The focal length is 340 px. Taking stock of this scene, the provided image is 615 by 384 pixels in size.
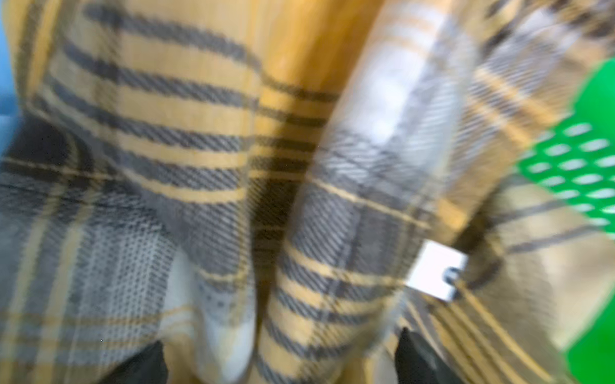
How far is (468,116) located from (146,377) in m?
0.10

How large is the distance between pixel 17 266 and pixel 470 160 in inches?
4.70

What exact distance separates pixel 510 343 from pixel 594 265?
1.41 inches

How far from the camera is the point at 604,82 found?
116 millimetres

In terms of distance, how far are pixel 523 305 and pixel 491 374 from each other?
0.076 ft

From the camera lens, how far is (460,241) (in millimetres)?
120

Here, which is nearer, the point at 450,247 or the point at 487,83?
the point at 487,83

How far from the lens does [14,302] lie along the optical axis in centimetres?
7.5

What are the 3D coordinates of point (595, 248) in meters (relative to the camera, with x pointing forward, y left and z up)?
(0.119, -0.091, -0.016)

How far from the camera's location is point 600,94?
0.12 m

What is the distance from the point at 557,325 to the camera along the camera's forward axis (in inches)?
4.70

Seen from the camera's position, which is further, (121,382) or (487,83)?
(487,83)

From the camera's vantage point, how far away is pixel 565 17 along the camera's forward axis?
0.10m

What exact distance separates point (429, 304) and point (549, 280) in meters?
0.04

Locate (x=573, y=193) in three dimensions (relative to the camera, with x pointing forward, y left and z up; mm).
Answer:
(146, -105, 0)

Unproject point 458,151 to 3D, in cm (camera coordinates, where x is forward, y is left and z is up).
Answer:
(10.0, -4.2, 1.1)

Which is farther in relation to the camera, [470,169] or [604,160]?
[604,160]

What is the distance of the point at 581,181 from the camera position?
0.14 metres

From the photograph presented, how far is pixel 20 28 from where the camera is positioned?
0.08 meters

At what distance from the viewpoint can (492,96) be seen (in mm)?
97

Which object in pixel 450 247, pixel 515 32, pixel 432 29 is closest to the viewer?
pixel 432 29

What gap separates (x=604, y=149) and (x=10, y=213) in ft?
0.61

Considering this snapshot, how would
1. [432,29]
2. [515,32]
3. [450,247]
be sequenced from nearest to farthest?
[432,29], [515,32], [450,247]
